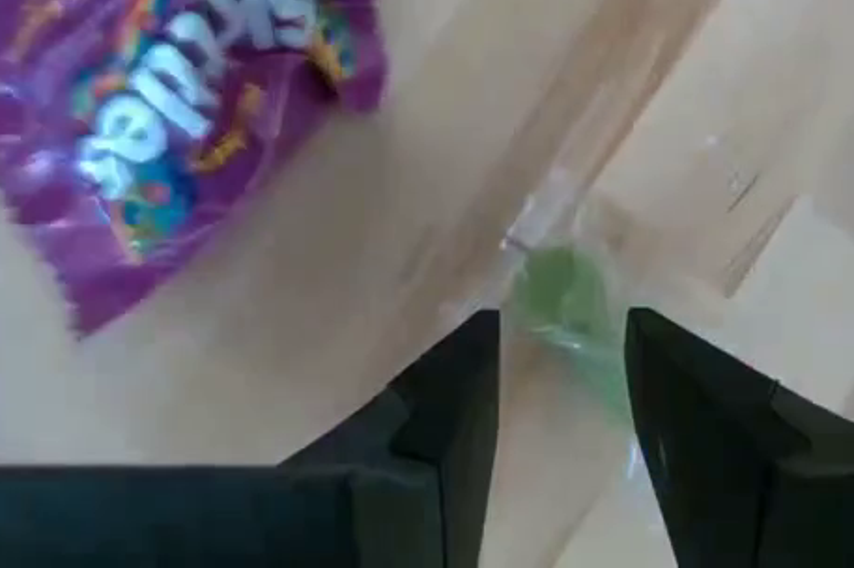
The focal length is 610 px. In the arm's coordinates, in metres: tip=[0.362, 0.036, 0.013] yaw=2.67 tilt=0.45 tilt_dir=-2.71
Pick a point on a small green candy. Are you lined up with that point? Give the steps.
Small green candy: pixel (569, 307)
Where the gripper would land: (538, 321)
Offset right in the image ≈ 0.007 m
Offset up in the image ≈ 0.002 m
Image right, in the arm's axes = (cos(yaw), sin(yaw)) = (cos(2.67), sin(2.67)) = (-0.891, 0.454)
Image up, in the arm's axes = (-sin(yaw), cos(yaw)) = (-0.454, -0.891)
Move = offset right × image right + offset up × image up = 0.007 × (-0.891, 0.454) + 0.002 × (-0.454, -0.891) = (-0.007, 0.001) m
Goal = tip + move = (0.362, 0.036) + (-0.007, 0.001) = (0.355, 0.037) m
Length of the move = √((-0.007)² + 0.001²) = 0.007 m
Lined up (within 0.02 m)? 0.007 < 0.02, so yes
